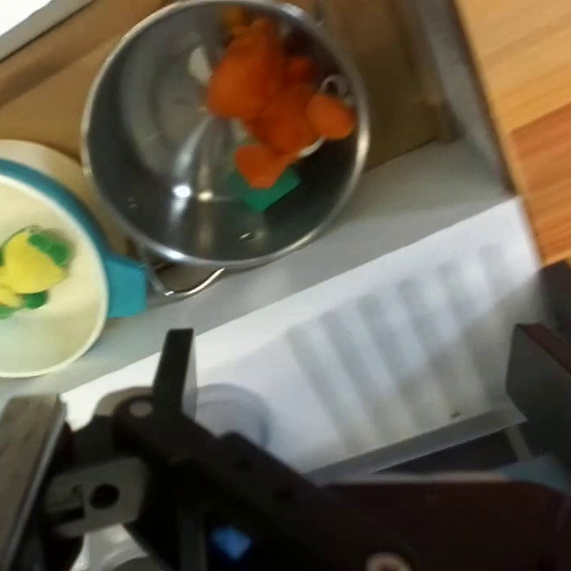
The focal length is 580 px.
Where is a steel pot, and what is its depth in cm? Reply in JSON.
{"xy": [155, 145], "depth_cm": 31.3}
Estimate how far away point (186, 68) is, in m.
0.293
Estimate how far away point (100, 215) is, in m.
0.315
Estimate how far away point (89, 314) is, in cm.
32.9
